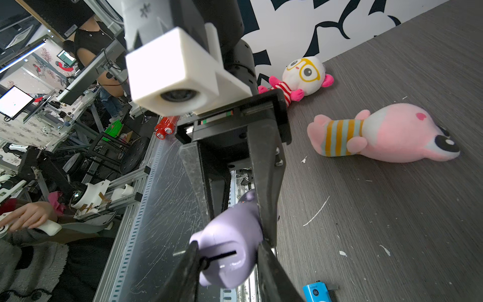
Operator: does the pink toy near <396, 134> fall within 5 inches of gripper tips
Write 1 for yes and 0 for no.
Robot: 0
